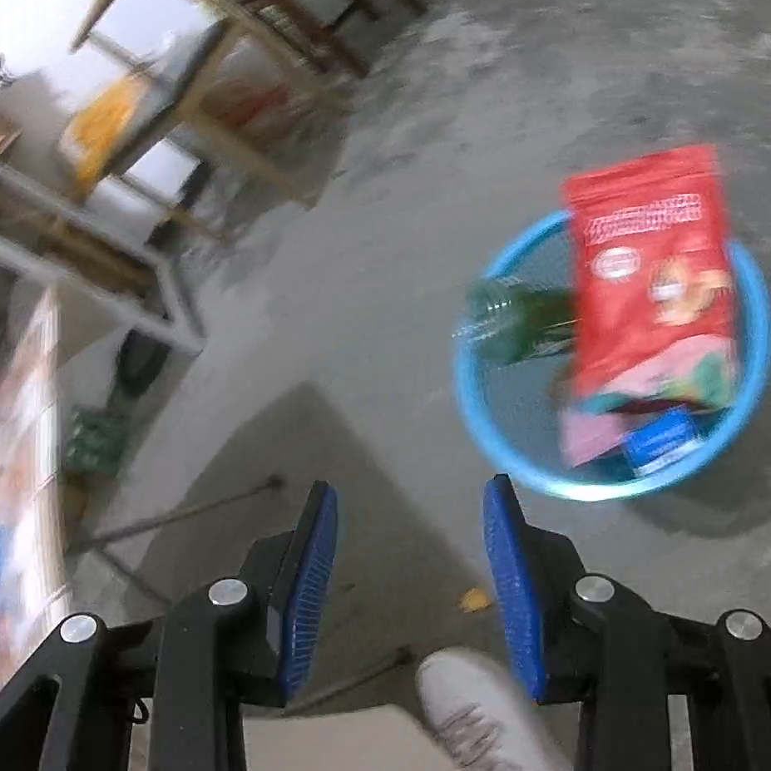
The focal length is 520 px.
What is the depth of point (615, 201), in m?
0.364
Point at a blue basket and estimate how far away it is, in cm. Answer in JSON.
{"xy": [506, 404], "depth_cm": 41.3}
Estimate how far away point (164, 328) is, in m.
1.124
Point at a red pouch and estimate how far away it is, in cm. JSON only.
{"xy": [654, 280], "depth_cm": 33.0}
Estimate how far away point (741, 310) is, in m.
0.296
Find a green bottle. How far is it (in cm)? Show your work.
Location: (516, 322)
Edges: (468, 321), (575, 321)
Span in pixels = 575 - 468 = 107 px
True span ≈ 8.4 cm
Distance = focal length · true span / span in pixels = 520 · 8.4 / 107 = 40.8 cm
